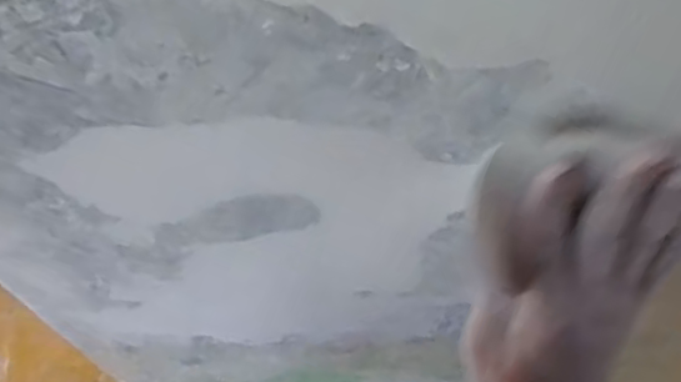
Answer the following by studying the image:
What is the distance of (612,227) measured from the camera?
32.3 centimetres

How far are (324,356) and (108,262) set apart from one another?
0.222 metres

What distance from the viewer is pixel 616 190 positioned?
1.016ft

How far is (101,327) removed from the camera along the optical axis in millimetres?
465

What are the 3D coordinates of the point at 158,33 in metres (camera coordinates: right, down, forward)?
(-0.053, -0.045, 0.230)

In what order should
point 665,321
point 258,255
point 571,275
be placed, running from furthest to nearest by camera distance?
point 665,321, point 258,255, point 571,275

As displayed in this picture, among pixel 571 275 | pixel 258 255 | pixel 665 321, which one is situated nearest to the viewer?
pixel 571 275

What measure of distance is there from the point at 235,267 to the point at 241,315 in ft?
0.282

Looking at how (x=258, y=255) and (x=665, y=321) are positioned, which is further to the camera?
(x=665, y=321)

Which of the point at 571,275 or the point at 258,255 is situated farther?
the point at 258,255

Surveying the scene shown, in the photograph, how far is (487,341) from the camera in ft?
1.177

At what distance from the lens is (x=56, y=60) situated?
23.9 centimetres

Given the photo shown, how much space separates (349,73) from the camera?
25.0cm

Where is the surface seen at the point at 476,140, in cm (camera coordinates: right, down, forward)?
(5.2, -1.8, 29.0)

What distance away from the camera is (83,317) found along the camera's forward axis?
0.448 m

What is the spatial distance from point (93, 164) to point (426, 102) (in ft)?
0.422

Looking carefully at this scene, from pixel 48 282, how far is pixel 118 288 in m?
0.035

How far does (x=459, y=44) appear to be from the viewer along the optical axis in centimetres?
24.0

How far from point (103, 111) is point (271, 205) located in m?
0.091

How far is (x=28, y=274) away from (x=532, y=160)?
25.6 centimetres

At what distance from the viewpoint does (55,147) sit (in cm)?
28.2

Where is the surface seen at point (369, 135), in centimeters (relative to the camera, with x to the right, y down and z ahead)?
(1.1, -2.0, 28.5)
